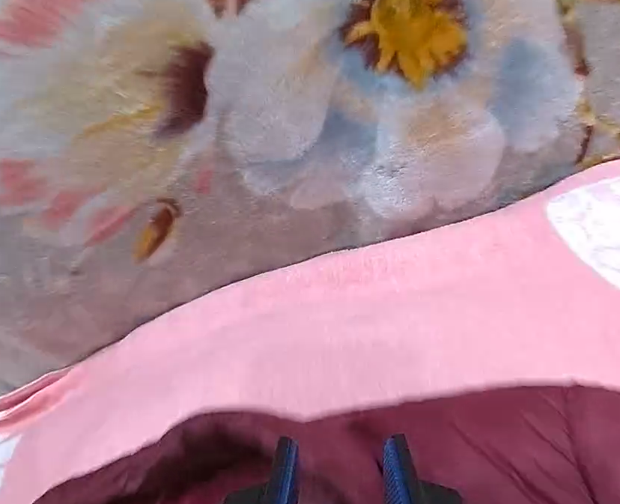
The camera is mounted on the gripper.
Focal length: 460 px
Let me know the depth of the surface at x=174, y=215.
=> About 28 cm.
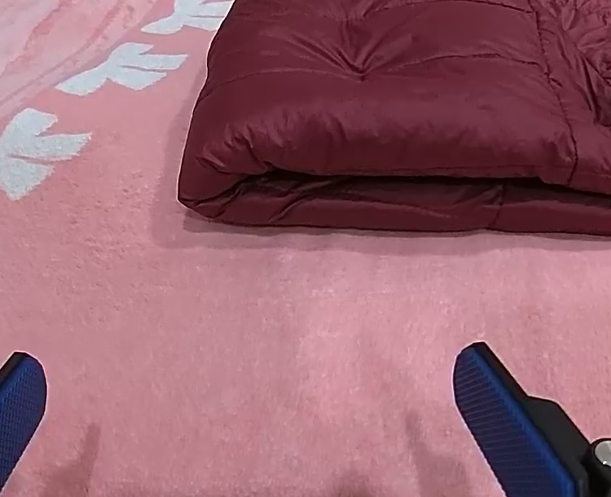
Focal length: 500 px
Let me know the depth of the surface at x=215, y=72.
=> About 23 cm.
